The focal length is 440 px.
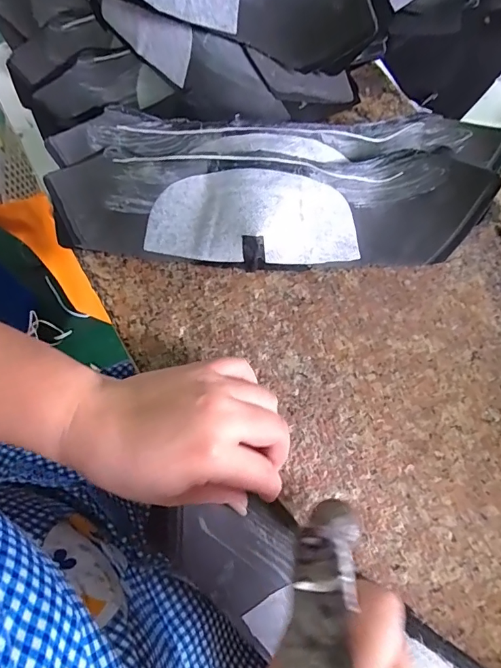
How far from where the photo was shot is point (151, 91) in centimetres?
36.5

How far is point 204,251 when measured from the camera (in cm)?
29.9

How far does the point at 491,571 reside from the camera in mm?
270

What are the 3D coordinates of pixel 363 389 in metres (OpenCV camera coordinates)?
(0.079, 0.039, 0.303)

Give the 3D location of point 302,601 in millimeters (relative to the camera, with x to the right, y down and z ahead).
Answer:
(20, 104, 168)

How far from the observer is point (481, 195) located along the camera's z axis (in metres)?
0.292

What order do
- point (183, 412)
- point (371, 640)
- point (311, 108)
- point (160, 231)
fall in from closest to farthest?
point (371, 640) < point (183, 412) < point (160, 231) < point (311, 108)

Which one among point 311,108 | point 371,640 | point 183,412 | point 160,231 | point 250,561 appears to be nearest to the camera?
point 371,640

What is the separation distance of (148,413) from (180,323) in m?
0.105

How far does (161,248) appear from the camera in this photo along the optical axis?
307 millimetres

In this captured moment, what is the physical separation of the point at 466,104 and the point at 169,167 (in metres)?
0.275

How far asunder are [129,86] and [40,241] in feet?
1.279

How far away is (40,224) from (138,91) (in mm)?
365

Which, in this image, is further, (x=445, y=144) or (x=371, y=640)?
(x=445, y=144)

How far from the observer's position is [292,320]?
318 millimetres

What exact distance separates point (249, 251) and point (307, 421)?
12.2 cm

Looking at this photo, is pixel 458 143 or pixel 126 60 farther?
pixel 126 60

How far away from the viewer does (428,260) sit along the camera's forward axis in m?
0.316

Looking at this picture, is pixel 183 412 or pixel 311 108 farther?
pixel 311 108

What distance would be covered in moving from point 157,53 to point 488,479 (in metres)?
0.389

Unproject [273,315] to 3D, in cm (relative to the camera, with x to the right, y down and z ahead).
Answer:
(1.7, -1.3, 31.9)

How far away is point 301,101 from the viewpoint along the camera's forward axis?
1.132 ft

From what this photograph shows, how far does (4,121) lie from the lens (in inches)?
27.51
